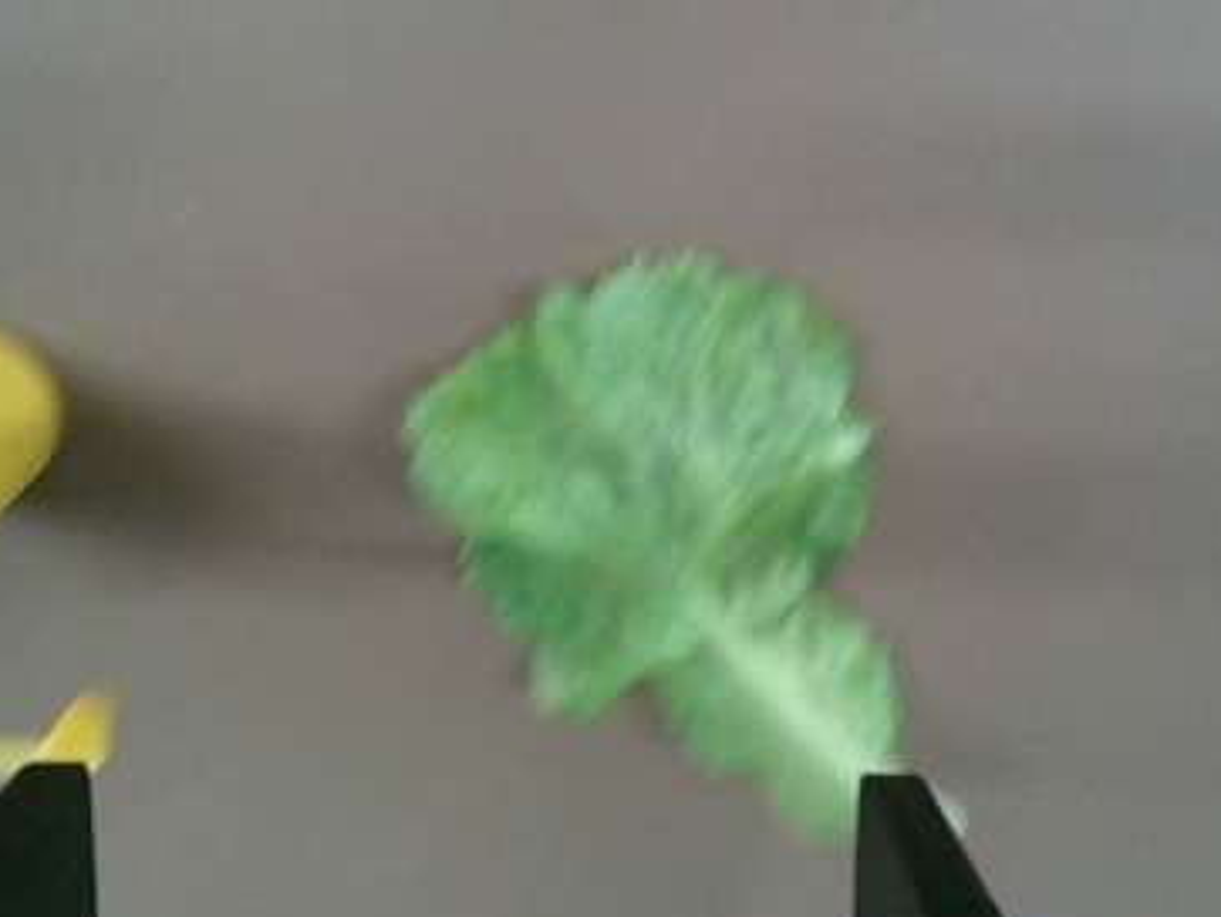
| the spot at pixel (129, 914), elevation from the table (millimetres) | 0 |
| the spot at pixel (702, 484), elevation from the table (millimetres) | 19 |
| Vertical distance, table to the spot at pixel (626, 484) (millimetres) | 19 |
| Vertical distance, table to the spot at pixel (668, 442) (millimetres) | 17 |
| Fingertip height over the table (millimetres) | 181 |
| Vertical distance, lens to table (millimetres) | 320 |
